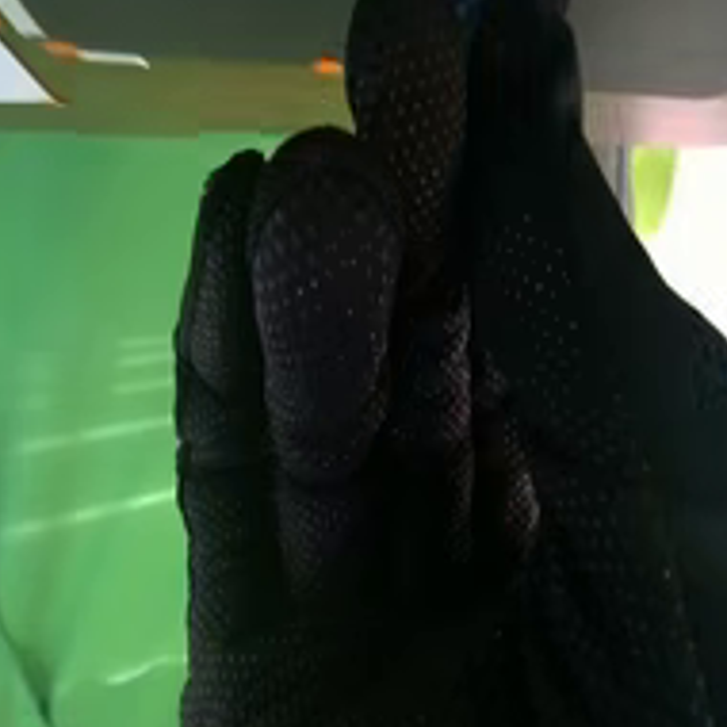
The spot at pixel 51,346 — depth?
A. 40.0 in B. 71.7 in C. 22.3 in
A. 40.0 in
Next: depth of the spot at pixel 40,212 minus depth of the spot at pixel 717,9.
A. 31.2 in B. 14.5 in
A. 31.2 in
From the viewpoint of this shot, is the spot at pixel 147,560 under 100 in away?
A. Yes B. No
A. Yes
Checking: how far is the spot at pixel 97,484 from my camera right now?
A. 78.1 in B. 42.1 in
B. 42.1 in
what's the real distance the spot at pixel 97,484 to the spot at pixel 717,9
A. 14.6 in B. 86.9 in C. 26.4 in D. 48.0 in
D. 48.0 in
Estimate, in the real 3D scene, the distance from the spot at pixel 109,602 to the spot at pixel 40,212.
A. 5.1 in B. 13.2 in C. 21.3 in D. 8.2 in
C. 21.3 in
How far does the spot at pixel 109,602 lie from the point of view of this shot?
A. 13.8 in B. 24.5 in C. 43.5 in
C. 43.5 in
